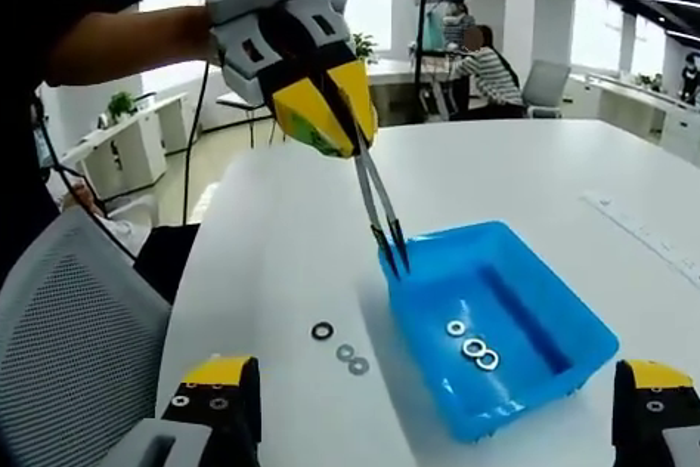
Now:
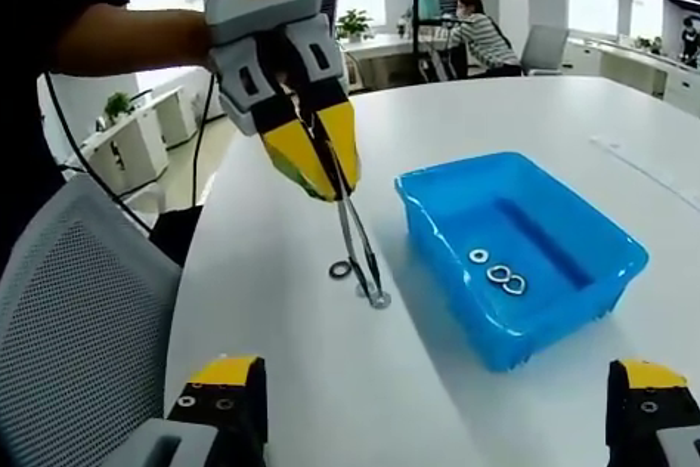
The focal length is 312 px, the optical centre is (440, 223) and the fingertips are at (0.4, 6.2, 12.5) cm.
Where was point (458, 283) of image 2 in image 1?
[430, 366]
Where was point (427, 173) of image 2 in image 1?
[410, 244]
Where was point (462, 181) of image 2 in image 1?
[446, 250]
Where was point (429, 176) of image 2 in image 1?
[412, 246]
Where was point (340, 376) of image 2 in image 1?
[318, 435]
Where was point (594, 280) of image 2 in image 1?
[566, 362]
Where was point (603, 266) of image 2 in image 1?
[575, 349]
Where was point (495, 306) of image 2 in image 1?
[467, 381]
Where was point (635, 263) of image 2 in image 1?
[606, 350]
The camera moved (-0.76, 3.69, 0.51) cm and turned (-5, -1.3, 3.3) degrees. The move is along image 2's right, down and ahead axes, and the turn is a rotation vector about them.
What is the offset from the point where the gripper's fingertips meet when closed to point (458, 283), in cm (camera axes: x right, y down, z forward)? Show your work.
In image 1: (430, 366)
Lens distortion: too large to triangulate
Estimated depth ≈ 17.9 cm
Right of the camera = (x - centre x) × depth / focal length = (458 - 440) × 17.9 / 312 = 1.0 cm
Down from the camera = (y - centre y) × depth / focal length = (283 - 223) × 17.9 / 312 = 3.4 cm
Offset = (right, down, depth) - fingertips = (1.0, 3.4, 17.9) - (0.4, 6.2, 12.5) = (0.6, -2.8, 5.4) cm
Between the fingers? no
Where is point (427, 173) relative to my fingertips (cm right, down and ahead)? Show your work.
In image 1: (410, 244)
Lens distortion: small
Without the rotation = (410, 244) rotated by (5, 1.3, -3.3) degrees = (418, 218)
Parallax in y = 218 - 173 = 45 px
Pixels from centre = 218 - 223 = -5 px
Depth = (focal length × move down - pixels from centre × move ahead) / parallax = (312 × 3.69 - (-5) × 0.51) / 45 = (1151.28 - (-2.55)) / 45 = 1153.83 / 45 = 25.6 cm
Right of the camera = (x - centre x) × depth / focal length = (427 - 440) × 25.6 / 312 = -1.1 cm
Down from the camera = (y - centre y) × depth / focal length = (173 - 223) × 25.6 / 312 = -4.1 cm
Offset = (right, down, depth) - fingertips = (-1.1, -4.1, 25.6) - (0.4, 6.2, 12.5) = (-1.5, -10.3, 13.1) cm
Between the fingers? no
